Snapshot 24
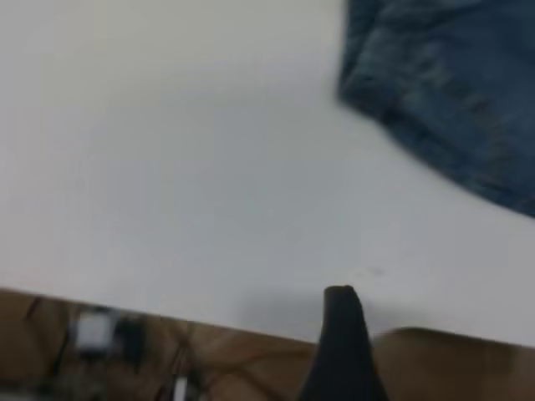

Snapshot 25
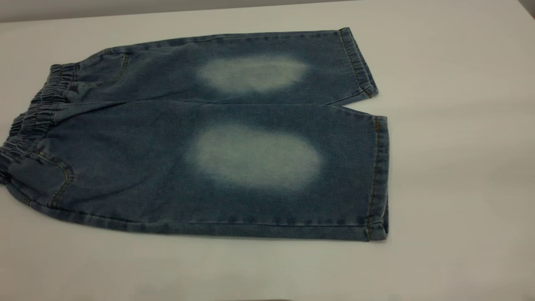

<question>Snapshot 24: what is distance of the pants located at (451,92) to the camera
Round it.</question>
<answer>around 15 in</answer>
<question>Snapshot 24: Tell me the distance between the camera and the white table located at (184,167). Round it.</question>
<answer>around 16 in</answer>
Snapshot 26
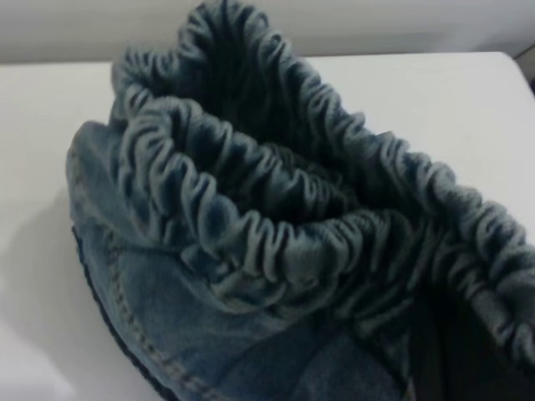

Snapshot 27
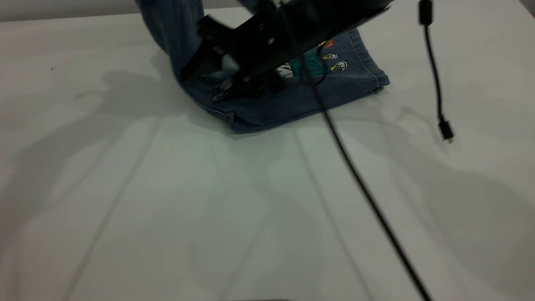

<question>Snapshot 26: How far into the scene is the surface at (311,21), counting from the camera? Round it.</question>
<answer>around 23 in</answer>
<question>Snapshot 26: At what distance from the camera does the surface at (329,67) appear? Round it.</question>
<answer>around 19 in</answer>
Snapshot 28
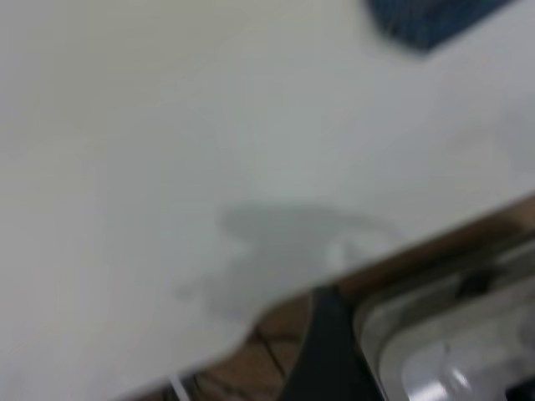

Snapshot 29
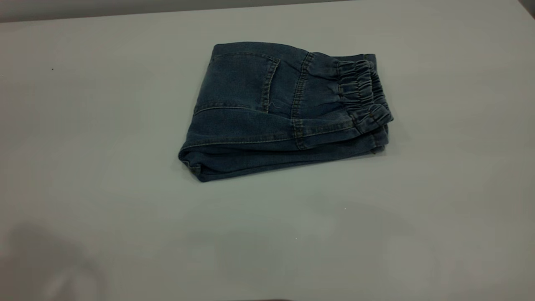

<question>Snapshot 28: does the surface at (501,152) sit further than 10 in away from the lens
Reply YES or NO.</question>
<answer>YES</answer>
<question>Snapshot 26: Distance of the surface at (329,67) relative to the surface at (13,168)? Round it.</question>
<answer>around 11 in</answer>
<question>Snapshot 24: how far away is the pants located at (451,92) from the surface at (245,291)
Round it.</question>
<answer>around 8 in</answer>
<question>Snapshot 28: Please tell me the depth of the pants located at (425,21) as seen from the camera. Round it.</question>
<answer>around 17 in</answer>
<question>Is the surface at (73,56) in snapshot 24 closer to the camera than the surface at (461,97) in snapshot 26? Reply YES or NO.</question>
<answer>YES</answer>
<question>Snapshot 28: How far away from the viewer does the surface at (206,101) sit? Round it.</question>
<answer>around 17 in</answer>
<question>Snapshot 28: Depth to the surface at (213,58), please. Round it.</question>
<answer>around 17 in</answer>
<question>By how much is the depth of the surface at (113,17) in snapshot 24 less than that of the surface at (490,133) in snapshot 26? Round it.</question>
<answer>3 in</answer>
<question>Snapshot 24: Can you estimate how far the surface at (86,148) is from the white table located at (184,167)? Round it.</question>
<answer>around 3 in</answer>
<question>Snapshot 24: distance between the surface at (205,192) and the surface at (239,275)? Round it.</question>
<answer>around 3 in</answer>
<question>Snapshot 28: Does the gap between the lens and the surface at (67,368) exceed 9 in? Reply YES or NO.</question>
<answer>YES</answer>
